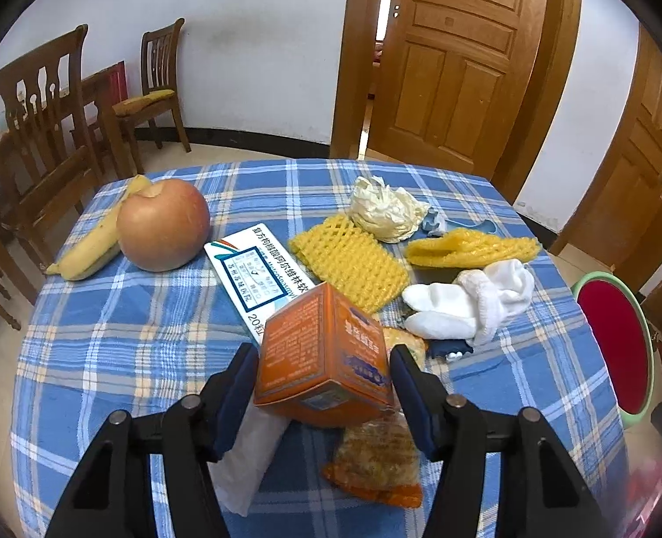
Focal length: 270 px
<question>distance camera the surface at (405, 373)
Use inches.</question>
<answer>4 in</answer>
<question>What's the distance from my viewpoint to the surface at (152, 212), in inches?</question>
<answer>6 in</answer>
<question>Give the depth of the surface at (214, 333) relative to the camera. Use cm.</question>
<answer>15 cm</answer>
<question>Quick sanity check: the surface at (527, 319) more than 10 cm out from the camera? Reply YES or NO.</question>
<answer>YES</answer>
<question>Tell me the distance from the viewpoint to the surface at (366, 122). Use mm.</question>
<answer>1535 mm</answer>
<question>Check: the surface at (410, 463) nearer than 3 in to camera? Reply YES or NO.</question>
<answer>NO</answer>
